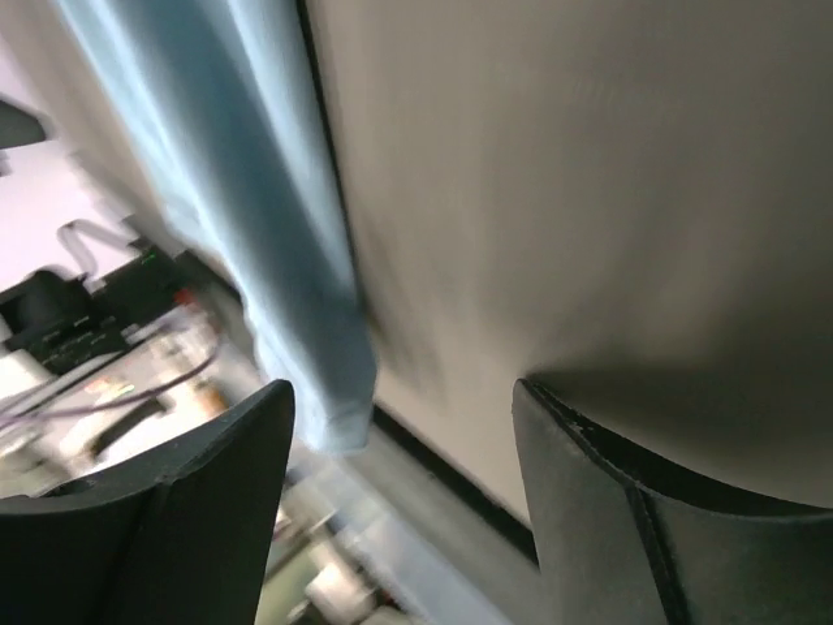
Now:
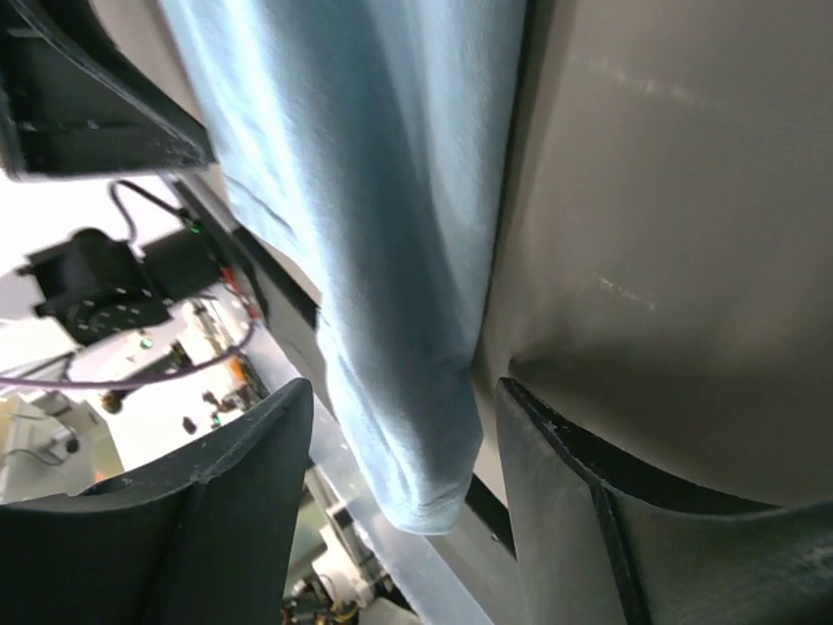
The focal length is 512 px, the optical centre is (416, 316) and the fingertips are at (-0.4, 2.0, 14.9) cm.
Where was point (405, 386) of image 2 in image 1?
[306, 330]
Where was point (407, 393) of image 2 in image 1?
[308, 336]
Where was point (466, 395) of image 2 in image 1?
[357, 327]
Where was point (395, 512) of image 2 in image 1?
[318, 436]
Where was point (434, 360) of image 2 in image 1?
[325, 304]
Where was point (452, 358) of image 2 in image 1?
[337, 300]
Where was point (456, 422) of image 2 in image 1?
[351, 350]
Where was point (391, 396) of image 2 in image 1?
[297, 343]
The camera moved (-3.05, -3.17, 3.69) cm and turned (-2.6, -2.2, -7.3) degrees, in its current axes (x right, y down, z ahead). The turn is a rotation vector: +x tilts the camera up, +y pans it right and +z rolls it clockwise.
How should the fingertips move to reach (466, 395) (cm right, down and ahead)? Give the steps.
Same point in image 1: (357, 327)
Lens distortion: small
Without the rotation = (357, 327) rotated by (2.6, 2.2, 7.3) degrees = (377, 298)
Shift in y = 298 - 395 = -97 px
Pixels from centre = 298 - 316 = -18 px
Depth = (focal length * move down - pixels from centre * move ahead) / shift = (512 * (-3.17) - (-18) * 3.69) / (-97) = (-1623.04 - (-66.42)) / (-97) = -1556.62 / (-97) = 16.0 cm
Right of the camera = (x - centre x) * depth / focal length = (466 - 416) * 16.0 / 512 = 1.6 cm
Down from the camera = (y - centre y) * depth / focal length = (395 - 316) * 16.0 / 512 = 2.5 cm
From the fingertips = (right, down, depth) - fingertips = (1.6, 2.5, 16.0) - (-0.4, 2.0, 14.9) = (2.0, 0.5, 1.1) cm
Between the fingers? maybe
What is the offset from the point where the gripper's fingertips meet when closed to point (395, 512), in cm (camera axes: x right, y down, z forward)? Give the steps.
Same point in image 1: (318, 436)
Lens distortion: small
Without the rotation = (318, 436) rotated by (2.6, 2.2, 7.3) degrees = (326, 399)
Shift in y = 399 - 512 = -113 px
Pixels from centre = 399 - 316 = 83 px
Depth = (focal length * move down - pixels from centre * move ahead) / shift = (512 * (-3.17) - 83 * 3.69) / (-113) = (-1623.04 - 306.27) / (-113) = -1929.31 / (-113) = 17.1 cm
Right of the camera = (x - centre x) * depth / focal length = (395 - 416) * 17.1 / 512 = -0.7 cm
Down from the camera = (y - centre y) * depth / focal length = (512 - 316) * 17.1 / 512 = 6.5 cm
From the fingertips = (right, down, depth) - fingertips = (-0.7, 6.5, 17.1) - (-0.4, 2.0, 14.9) = (-0.3, 4.5, 2.2) cm
Between the fingers? no
